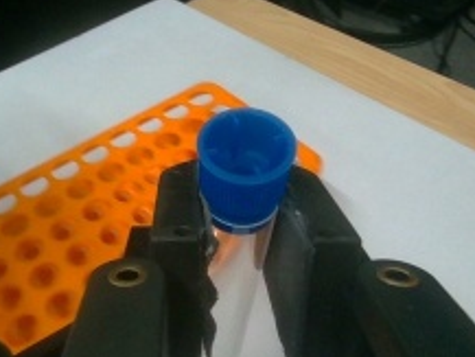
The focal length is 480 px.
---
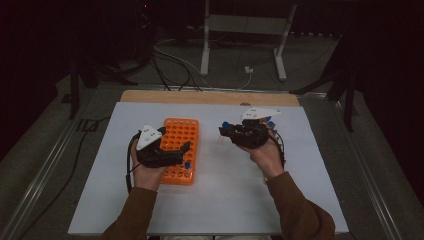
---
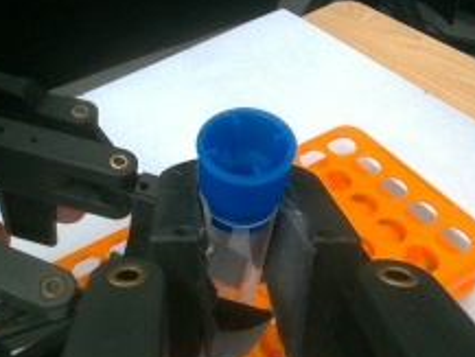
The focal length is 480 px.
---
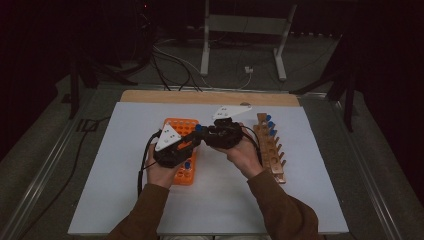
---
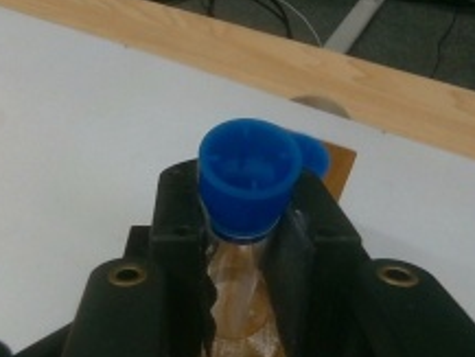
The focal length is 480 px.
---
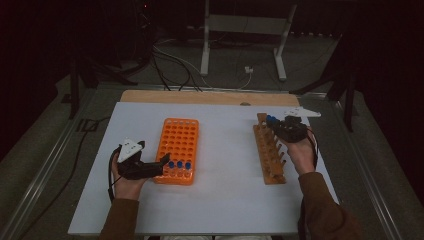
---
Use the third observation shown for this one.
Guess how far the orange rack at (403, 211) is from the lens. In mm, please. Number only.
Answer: 280
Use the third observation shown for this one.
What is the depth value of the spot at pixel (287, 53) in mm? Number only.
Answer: 482
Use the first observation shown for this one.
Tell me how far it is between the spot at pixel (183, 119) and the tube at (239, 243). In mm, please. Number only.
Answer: 263
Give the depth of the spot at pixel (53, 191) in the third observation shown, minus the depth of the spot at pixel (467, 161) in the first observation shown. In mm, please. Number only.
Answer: -228
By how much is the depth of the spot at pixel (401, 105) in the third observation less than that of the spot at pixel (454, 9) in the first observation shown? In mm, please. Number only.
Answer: 1201
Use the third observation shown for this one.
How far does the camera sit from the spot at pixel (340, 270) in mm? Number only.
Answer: 75
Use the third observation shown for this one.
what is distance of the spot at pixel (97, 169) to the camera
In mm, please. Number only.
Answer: 128
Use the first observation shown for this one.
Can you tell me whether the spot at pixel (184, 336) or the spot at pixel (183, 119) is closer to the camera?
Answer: spot at pixel (184, 336)
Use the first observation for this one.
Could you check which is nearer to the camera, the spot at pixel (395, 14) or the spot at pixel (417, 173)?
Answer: spot at pixel (417, 173)
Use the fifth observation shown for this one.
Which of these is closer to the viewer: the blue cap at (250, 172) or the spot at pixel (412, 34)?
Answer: blue cap at (250, 172)
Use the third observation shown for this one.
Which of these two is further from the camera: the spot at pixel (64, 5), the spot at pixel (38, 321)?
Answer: spot at pixel (64, 5)
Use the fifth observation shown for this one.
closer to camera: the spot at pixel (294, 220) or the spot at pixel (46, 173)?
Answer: spot at pixel (294, 220)
